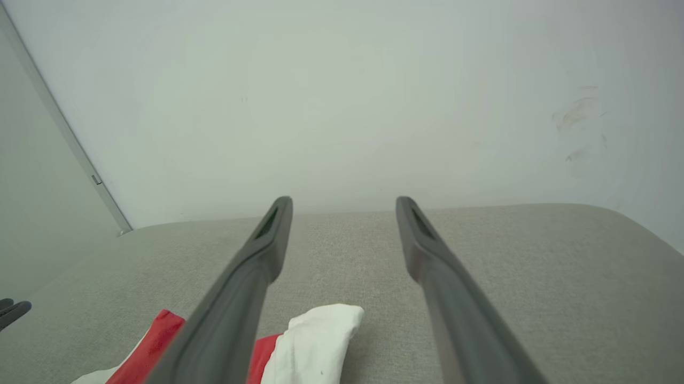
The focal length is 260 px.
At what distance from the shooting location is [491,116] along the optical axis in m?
0.56

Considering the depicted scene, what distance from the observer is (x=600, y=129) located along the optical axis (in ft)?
1.74

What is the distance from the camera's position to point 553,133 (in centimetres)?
55.2

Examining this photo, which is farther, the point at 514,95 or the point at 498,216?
the point at 514,95

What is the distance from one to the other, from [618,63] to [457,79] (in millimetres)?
305

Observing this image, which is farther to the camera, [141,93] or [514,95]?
[141,93]

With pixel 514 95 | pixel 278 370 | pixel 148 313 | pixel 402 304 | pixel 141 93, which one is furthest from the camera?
pixel 141 93

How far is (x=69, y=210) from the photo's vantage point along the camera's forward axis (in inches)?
31.47

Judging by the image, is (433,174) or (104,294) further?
(433,174)

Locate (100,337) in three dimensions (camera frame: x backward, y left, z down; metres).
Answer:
(-0.336, 0.329, 0.205)

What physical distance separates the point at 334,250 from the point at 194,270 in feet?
0.79

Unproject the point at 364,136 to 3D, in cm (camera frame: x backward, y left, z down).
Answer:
(-63.9, -5.7, -13.0)

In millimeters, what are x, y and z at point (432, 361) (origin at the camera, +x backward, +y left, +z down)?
(-242, -87, 165)

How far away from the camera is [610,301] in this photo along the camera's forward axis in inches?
10.38

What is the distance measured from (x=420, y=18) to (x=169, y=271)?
26.44 inches

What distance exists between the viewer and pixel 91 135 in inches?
32.06

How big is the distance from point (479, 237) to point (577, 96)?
400 mm

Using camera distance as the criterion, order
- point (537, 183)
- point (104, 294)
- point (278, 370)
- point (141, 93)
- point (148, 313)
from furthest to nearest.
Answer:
point (141, 93) → point (537, 183) → point (104, 294) → point (148, 313) → point (278, 370)

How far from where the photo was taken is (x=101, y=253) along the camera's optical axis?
1.909 feet

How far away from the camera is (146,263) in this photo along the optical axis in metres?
0.49

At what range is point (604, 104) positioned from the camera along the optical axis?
50.8 centimetres

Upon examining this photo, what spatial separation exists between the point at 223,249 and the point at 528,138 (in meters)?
0.68

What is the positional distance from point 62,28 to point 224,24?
1.686ft
